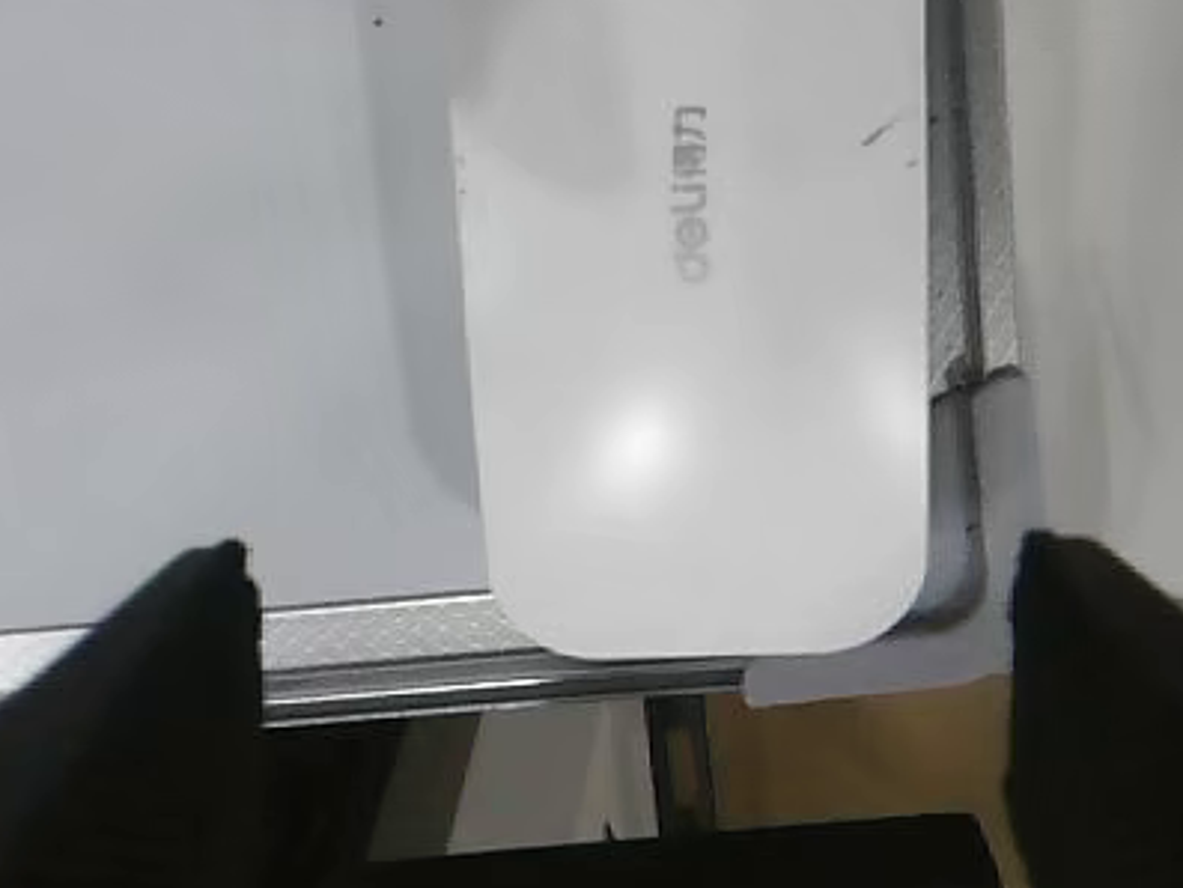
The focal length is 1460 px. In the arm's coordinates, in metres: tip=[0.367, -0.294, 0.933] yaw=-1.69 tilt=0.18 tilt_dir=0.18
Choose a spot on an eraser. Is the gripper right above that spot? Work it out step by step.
Eraser: at (683, 162)
Going straight down, the gripper lands at: (647, 363)
Error right in the image ≈ 0.005 m
Error up in the image ≈ 0.028 m
Image right, in the arm's axes = (cos(yaw), sin(yaw)) = (cos(-1.69), sin(-1.69)) = (-0.119, -0.993)
Image up, in the arm's axes = (-sin(yaw), cos(yaw)) = (0.993, -0.119)
Move = error right × image right + error up × image up = 0.005 × (-0.119, -0.993) + 0.028 × (0.993, -0.119) = (0.027, -0.008) m
Goal = tip + move = (0.367, -0.294) + (0.027, -0.008) = (0.394, -0.302) m
Distance to move = √(0.027² + (-0.008)²) = 0.028 m
Lined up (within 0.02 m)? 0.028 ≥ 0.02, so no
